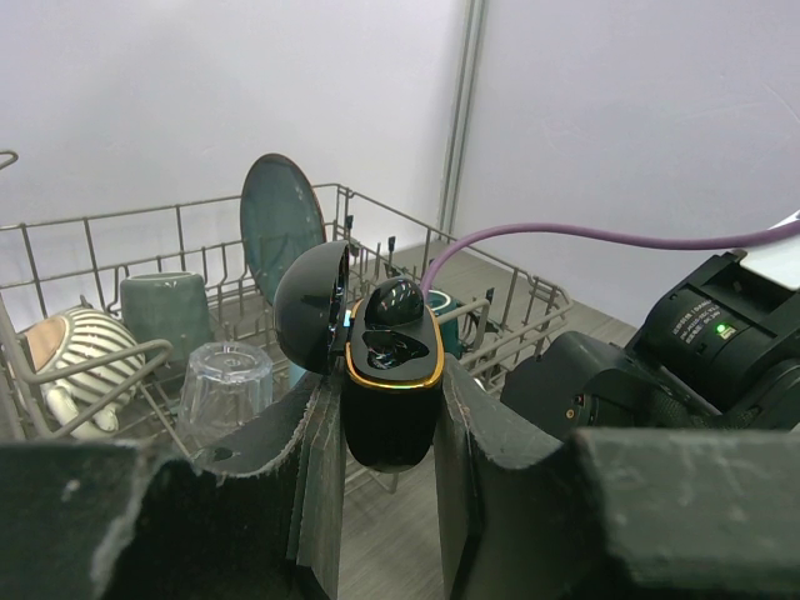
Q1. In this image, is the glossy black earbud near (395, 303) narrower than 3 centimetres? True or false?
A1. true

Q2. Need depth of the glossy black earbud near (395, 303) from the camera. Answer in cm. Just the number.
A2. 12.7

